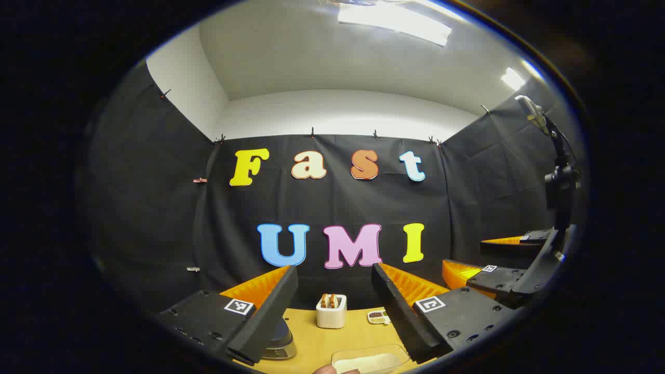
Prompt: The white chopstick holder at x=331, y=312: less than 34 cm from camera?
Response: no

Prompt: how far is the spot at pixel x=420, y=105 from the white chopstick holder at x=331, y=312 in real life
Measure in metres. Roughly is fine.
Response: about 2.88 m

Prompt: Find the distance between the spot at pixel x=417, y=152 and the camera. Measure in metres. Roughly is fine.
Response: about 1.15 m

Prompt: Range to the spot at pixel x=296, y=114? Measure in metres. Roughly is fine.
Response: about 1.93 m

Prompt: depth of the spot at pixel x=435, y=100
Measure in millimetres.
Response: about 2133 mm

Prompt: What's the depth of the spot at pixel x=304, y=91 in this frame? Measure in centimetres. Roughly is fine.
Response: about 216 cm

